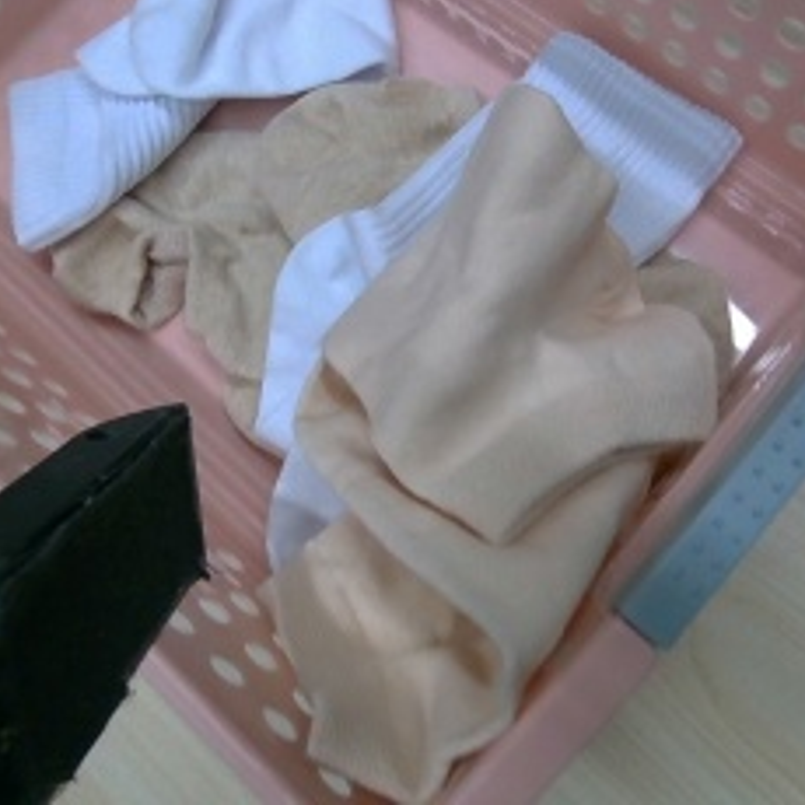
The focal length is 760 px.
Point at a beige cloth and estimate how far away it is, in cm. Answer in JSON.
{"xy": [505, 393], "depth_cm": 15.5}
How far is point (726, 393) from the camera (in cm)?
21.0
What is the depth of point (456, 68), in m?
0.250
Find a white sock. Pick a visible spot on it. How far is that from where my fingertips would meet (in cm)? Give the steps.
Where the fingertips would meet: at (545, 428), depth ~ 11.2 cm
White sock: at (236, 29), depth ~ 24.2 cm
Forward = object depth - fingertip depth = 24.2 - 11.2 = 13.0 cm
Right of the fingertips ~ -8.8 cm
Down from the fingertips ~ -12.0 cm
Distance = sqrt(forward**2 + right**2 + down**2) = sqrt(13.0**2 + (-8.8)**2 + (-12.0)**2) = 19.8 cm
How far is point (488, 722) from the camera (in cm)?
13.8
